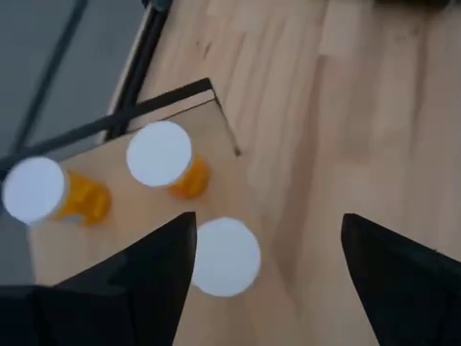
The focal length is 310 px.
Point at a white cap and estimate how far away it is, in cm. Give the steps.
Pixel: (227, 264)
Edges: (223, 296), (233, 218)
Span in the image = sqrt((233 - 223)**2 + (296 - 218)**2) = 79 px
True span ~ 4.4 cm
Depth = focal length * true span / span in the image = 310 * 4.4 / 79 = 17.3 cm
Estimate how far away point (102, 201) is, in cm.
26.1
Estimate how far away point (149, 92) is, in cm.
46.6
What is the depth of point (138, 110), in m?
0.251
